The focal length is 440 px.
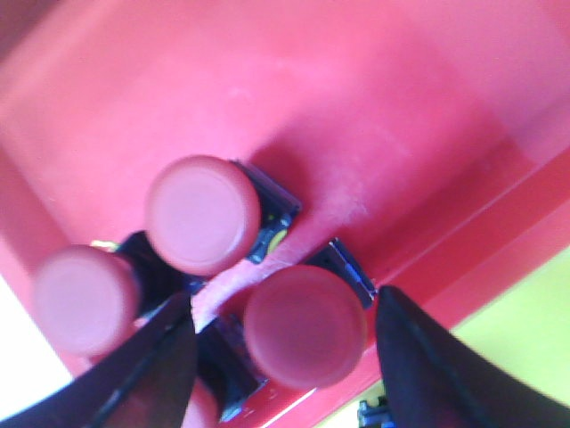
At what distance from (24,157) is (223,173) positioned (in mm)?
155

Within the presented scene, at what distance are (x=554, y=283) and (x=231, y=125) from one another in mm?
162

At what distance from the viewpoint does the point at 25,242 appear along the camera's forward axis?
0.694 feet

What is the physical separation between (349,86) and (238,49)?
56mm

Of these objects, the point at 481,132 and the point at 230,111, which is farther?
the point at 230,111

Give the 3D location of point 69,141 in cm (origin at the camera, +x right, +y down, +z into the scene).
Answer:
(-11.0, -3.2, 23.0)

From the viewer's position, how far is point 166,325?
0.303 feet

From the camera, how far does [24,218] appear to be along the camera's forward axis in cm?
21.9

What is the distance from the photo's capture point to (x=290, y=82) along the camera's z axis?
0.680 ft

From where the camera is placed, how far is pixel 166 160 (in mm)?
220

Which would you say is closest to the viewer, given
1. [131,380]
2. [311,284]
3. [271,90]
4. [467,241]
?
[131,380]

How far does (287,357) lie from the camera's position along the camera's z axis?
13.2 centimetres

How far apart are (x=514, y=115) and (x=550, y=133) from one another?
1.7 centimetres

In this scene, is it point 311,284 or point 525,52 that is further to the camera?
point 525,52

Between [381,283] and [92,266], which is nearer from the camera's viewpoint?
[92,266]

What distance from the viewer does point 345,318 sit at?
0.421 feet

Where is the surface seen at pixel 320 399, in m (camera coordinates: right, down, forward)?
(0.015, 0.080, 0.180)

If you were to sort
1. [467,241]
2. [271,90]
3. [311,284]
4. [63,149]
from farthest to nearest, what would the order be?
[63,149] > [271,90] > [467,241] > [311,284]

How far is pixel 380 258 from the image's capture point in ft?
0.665

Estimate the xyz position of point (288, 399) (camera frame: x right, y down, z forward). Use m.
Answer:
(0.002, 0.082, 0.186)

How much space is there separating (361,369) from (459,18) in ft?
0.508

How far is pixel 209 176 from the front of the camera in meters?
0.135

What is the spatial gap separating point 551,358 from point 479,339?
0.030 metres
